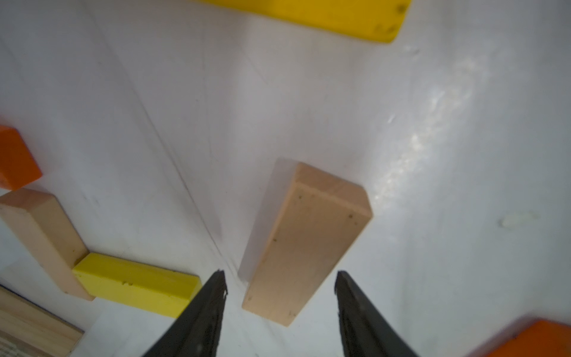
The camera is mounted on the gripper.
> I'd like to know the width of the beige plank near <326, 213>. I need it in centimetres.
roughly 2.9 centimetres
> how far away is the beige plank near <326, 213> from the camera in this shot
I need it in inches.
roughly 2.8 inches
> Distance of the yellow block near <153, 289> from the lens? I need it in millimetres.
roughly 126 millimetres
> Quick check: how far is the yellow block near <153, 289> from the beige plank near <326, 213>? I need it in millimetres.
roughly 124 millimetres
